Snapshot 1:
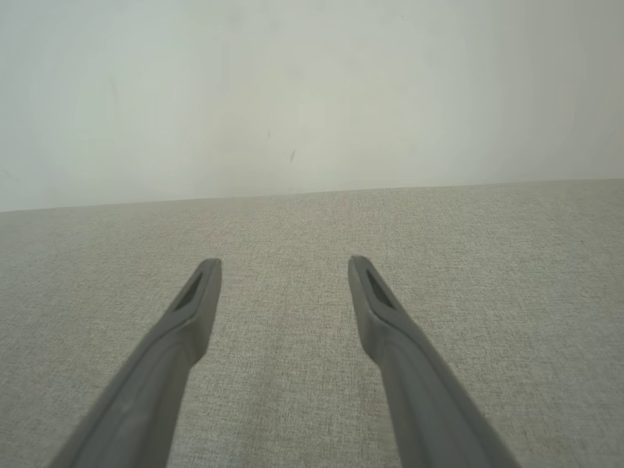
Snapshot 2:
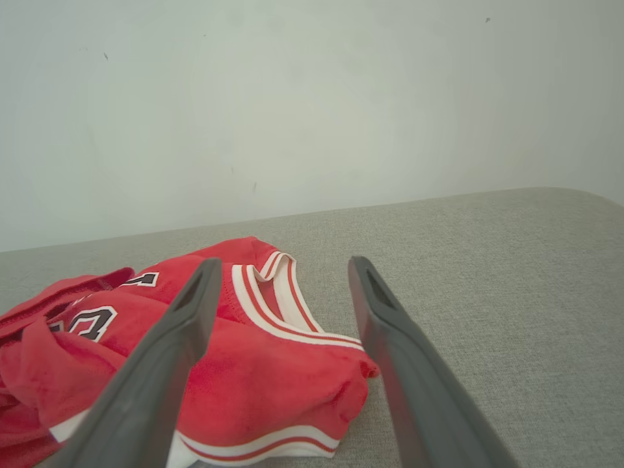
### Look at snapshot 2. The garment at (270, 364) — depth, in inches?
6.4 inches

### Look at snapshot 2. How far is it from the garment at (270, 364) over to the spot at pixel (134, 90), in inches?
21.4 inches

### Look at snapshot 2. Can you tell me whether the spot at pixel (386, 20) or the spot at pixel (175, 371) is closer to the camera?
The spot at pixel (175, 371)

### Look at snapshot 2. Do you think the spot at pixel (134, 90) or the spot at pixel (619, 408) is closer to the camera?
The spot at pixel (619, 408)

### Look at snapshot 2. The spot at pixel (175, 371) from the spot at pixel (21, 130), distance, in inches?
28.4 inches

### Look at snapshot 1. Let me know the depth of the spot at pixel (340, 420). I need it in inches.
5.5 inches

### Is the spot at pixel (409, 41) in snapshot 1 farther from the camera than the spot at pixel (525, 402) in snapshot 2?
Yes

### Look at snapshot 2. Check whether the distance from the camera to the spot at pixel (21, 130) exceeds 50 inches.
No

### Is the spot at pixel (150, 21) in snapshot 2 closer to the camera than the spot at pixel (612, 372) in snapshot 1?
No

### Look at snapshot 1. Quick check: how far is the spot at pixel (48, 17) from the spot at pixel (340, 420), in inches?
26.0 inches

